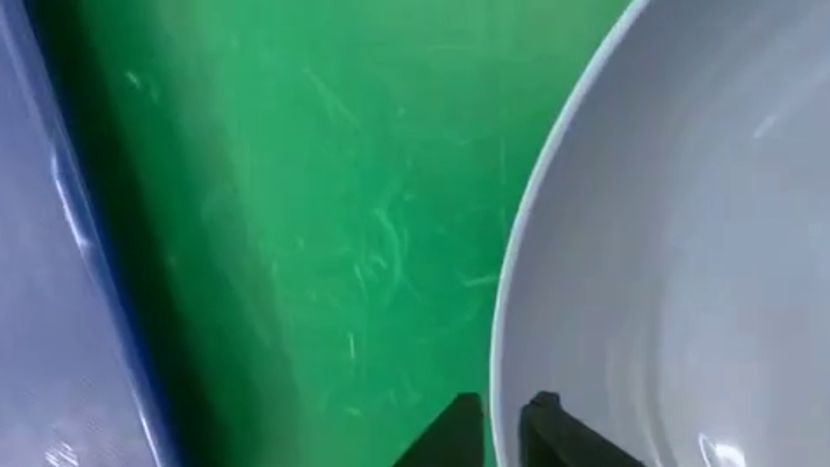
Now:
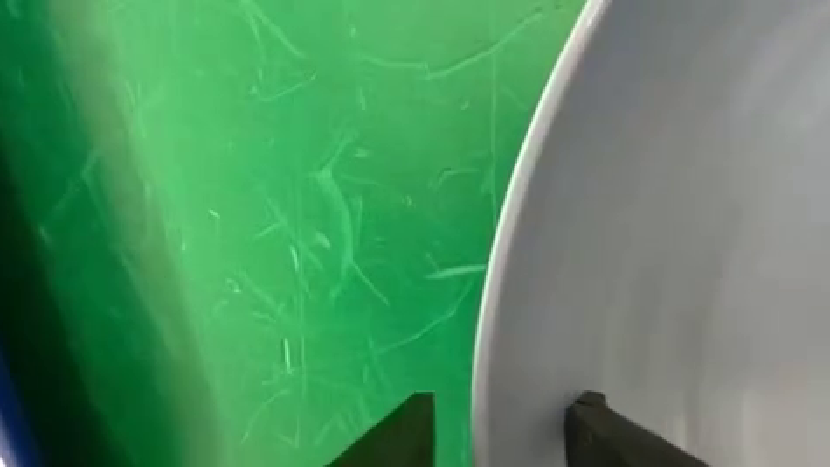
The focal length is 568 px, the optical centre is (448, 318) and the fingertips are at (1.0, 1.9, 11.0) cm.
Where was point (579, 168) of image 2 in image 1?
[564, 214]
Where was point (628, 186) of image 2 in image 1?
[600, 224]
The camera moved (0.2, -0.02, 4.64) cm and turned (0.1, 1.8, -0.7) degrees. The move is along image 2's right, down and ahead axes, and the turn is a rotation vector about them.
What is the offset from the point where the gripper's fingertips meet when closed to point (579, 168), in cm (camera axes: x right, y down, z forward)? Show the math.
In image 1: (564, 214)
Lens distortion: small
With the camera's turn undone = (564, 214) rotated by (-0.1, -1.8, 0.7) degrees = (547, 217)
Disparity in y = 217 - 168 = 49 px
Pixels from centre = 217 - 318 = -101 px
Depth = (focal length × move down - pixels from centre × move ahead) / disparity = (568 × (-0.02) - (-101) × 4.64) / 49 = (-11.36 - (-468.64)) / 49 = 457.28 / 49 = 9.3 cm
Right of the camera = (x - centre x) × depth / focal length = (579 - 448) × 9.3 / 568 = 2.1 cm
Down from the camera = (y - centre y) × depth / focal length = (168 - 318) × 9.3 / 568 = -2.5 cm
Offset = (right, down, depth) - fingertips = (2.1, -2.5, 9.3) - (1.0, 1.9, 11.0) = (1.1, -4.4, -1.7) cm
Between the fingers? no
